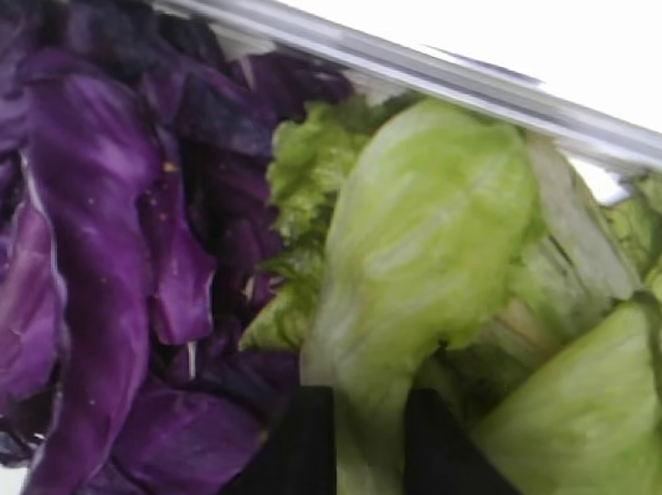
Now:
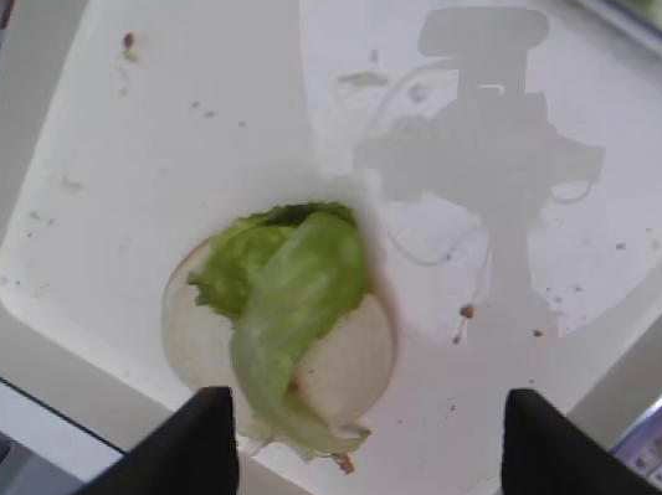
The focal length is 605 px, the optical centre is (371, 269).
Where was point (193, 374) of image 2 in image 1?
out of view
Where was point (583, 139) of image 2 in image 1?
out of view
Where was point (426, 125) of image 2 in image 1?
out of view
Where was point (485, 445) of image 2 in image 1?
out of view
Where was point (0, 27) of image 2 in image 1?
out of view
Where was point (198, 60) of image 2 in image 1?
out of view
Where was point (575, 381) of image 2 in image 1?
out of view
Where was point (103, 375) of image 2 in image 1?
out of view
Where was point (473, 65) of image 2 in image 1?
out of view
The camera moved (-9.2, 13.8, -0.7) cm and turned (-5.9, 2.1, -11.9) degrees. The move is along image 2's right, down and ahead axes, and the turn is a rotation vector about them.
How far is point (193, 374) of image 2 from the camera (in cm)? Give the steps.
Match in image 1: out of view, so can't triangulate
Depth by eye ≈ 24.8 cm
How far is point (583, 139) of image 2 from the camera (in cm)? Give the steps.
Match in image 1: out of view, so can't triangulate
Depth by eye ≈ 20.3 cm
